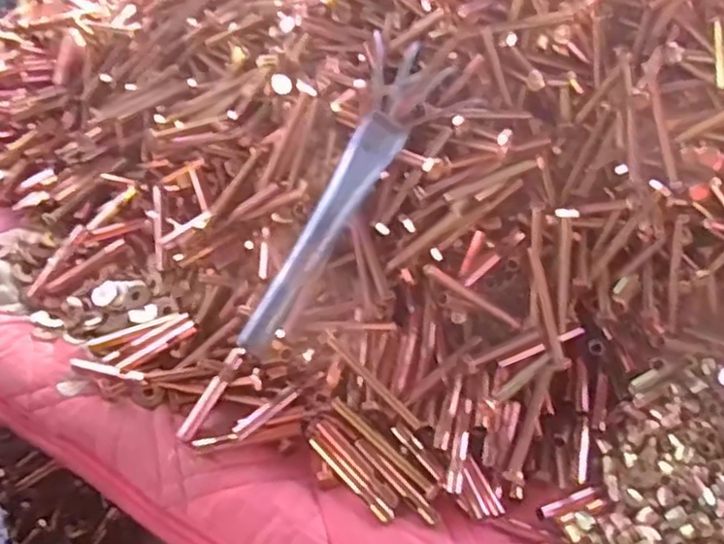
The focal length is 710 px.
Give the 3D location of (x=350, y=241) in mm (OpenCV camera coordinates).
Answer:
(-9, -26, 601)

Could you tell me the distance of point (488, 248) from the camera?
618mm

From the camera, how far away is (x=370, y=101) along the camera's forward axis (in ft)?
1.983

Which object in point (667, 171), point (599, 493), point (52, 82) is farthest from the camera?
point (52, 82)

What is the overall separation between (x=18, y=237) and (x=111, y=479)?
0.977 feet

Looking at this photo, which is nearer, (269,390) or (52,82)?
(269,390)

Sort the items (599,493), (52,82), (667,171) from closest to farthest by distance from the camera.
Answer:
1. (599,493)
2. (667,171)
3. (52,82)

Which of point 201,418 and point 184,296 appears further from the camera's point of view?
point 184,296

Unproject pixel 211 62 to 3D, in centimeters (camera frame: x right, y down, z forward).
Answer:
(-17.2, -23.8, 81.5)

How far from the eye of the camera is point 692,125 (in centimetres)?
60.7

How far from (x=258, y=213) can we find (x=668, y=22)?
0.402 meters

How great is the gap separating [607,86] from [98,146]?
52.9cm

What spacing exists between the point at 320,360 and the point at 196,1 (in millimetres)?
513

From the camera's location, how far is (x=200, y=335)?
0.649 metres

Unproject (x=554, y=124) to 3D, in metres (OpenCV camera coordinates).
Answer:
(0.172, -0.132, 0.637)

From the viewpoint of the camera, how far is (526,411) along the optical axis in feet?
1.905

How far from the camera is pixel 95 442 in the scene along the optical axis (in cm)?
58.7

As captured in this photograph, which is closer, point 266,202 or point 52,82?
point 266,202

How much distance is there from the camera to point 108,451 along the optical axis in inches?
22.84

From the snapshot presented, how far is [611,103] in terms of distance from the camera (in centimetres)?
61.9

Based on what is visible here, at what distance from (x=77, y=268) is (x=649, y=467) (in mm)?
549

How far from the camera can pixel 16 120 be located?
0.798m

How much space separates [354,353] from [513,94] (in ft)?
0.903
